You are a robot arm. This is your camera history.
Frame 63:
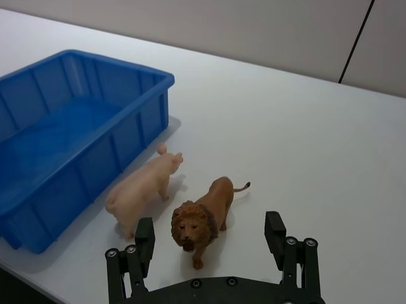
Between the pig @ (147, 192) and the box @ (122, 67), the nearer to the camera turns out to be the pig.
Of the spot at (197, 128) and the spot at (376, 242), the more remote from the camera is the spot at (197, 128).
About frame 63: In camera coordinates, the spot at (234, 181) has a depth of 303 millimetres.
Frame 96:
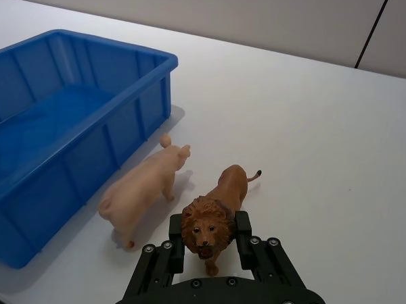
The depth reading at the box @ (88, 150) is 209 millimetres.
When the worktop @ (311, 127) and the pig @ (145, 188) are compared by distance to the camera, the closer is the pig.
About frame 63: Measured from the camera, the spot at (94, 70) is 374 millimetres away.
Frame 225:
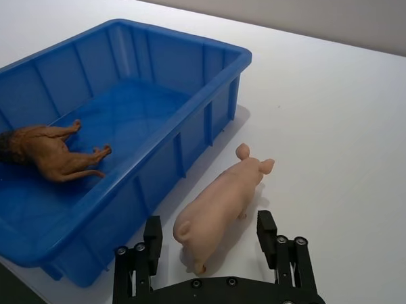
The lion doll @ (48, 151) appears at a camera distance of 212 millimetres.
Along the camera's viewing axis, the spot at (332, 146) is 272 millimetres out.
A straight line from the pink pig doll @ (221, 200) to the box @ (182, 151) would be 64 millimetres long.
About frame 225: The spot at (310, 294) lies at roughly 106 millimetres from the camera.
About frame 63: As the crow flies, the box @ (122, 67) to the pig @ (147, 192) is 196 millimetres.
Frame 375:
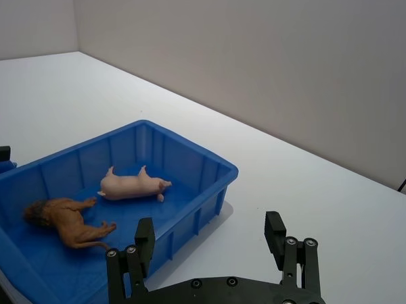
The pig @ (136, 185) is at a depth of 356 millimetres.
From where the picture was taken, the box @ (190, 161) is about 381 millimetres away.
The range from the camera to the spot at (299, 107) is 537 millimetres.
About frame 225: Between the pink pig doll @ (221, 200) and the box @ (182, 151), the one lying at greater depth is the box.
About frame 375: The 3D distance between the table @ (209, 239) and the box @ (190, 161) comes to 110 millimetres.
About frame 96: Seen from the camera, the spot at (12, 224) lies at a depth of 164 millimetres.
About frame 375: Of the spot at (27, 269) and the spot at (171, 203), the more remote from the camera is the spot at (171, 203).
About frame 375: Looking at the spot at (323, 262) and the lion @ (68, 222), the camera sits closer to the lion @ (68, 222).
